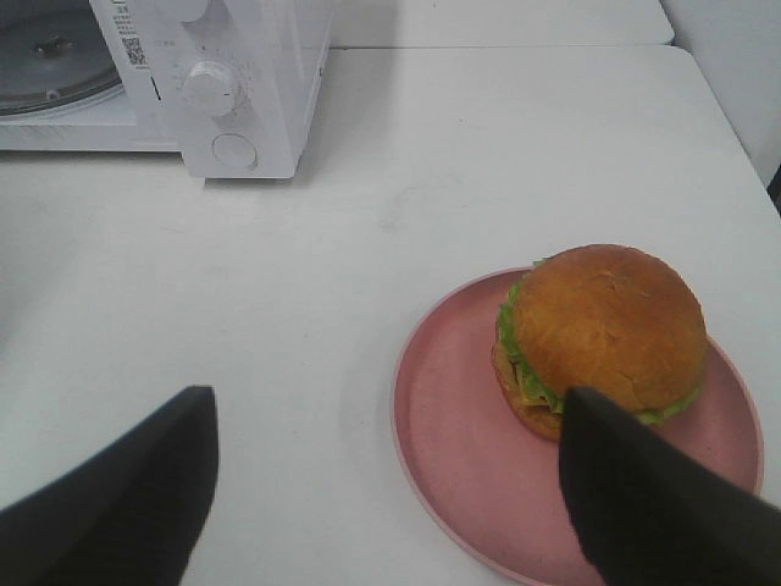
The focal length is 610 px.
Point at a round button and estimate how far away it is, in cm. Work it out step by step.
Position in the image: (234, 151)
Opposite edges: (212, 151), (256, 151)
Span in the image = 256 − 212 = 44 px
Physical span ≈ 3.7 cm
Distance from the camera = focal length × physical span / span in the image = 610 × 3.7 / 44 = 51.3 cm
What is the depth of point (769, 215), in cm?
50.0
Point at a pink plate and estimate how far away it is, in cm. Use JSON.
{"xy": [481, 473], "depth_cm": 35.4}
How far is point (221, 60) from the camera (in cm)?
44.6
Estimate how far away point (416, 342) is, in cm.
39.0
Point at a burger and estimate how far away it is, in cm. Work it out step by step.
Position in the image: (603, 318)
Opposite edges: (491, 355), (703, 322)
Span in the image = √((703 − 491)² + (355 − 322)²) = 215 px
Physical span ≈ 11.6 cm
Distance from the camera = focal length × physical span / span in the image = 610 × 11.6 / 215 = 32.9 cm
